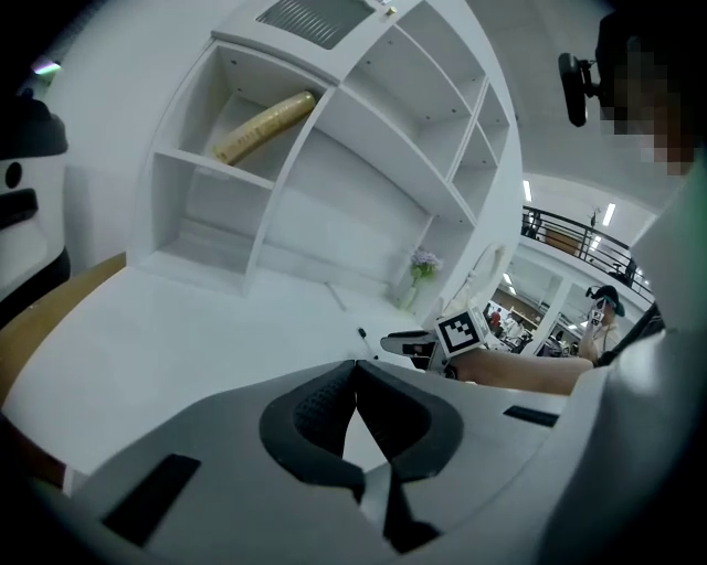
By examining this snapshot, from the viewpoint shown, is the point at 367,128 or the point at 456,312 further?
the point at 367,128

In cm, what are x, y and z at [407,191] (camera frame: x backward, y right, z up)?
(-69.3, 23.3, 41.6)

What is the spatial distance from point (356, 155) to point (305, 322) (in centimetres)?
62.6

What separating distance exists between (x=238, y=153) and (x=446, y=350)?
1.739 ft

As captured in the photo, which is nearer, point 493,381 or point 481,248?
point 493,381

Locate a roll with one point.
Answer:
(266, 124)

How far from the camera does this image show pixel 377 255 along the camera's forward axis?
803 millimetres

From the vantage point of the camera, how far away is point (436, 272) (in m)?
0.779

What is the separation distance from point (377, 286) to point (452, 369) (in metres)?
0.644

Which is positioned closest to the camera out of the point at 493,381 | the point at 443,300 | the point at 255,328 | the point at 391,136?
the point at 493,381

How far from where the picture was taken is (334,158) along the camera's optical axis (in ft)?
1.733

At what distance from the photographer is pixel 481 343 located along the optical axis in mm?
214

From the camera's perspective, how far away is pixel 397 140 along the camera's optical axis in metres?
0.371

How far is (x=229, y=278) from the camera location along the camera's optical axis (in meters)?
0.381

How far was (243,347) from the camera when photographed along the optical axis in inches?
9.67

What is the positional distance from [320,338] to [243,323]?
0.568 ft

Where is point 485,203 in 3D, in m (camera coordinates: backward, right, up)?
(-0.627, 0.608, 0.369)

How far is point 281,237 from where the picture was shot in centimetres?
57.4
